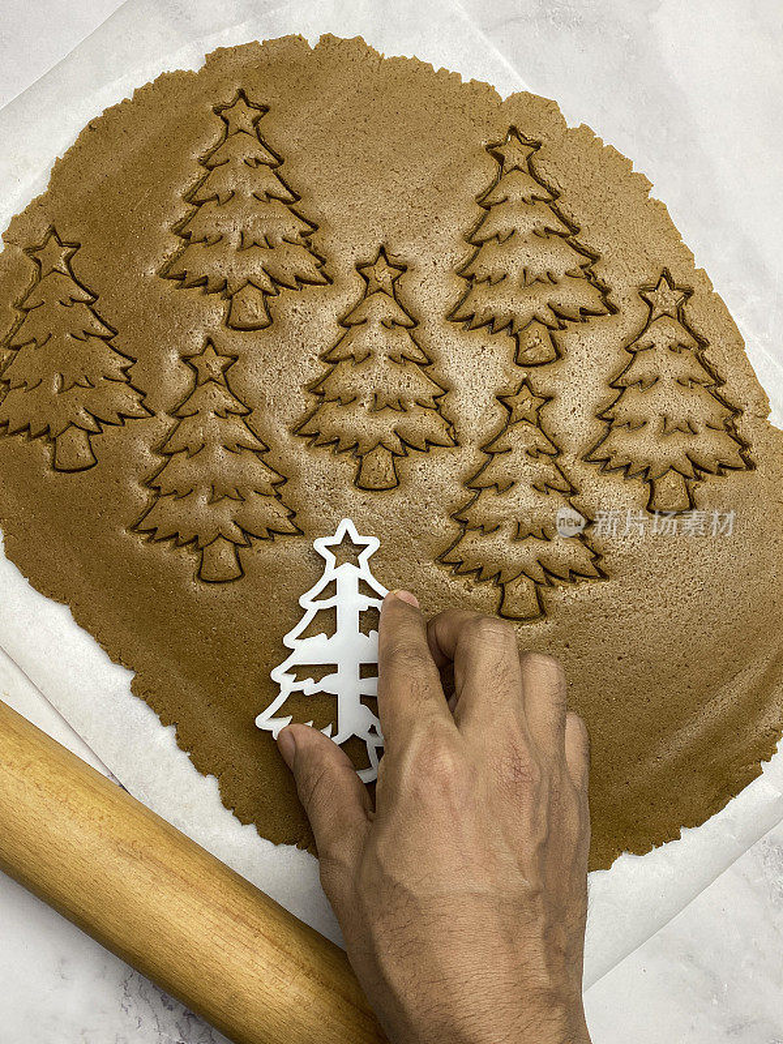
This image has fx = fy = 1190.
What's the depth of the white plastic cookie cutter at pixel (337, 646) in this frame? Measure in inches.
17 in
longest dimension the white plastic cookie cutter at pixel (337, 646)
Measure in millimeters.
95 mm
